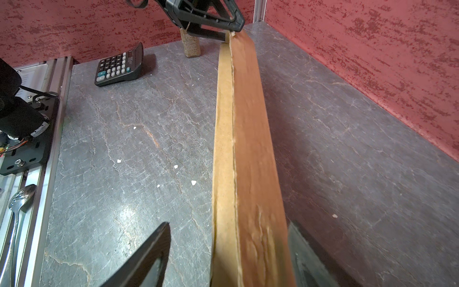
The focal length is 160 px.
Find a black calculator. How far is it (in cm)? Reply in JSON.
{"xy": [118, 68], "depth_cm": 45.7}
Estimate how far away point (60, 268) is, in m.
0.23
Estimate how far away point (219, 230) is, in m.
0.11
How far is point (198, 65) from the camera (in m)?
0.50
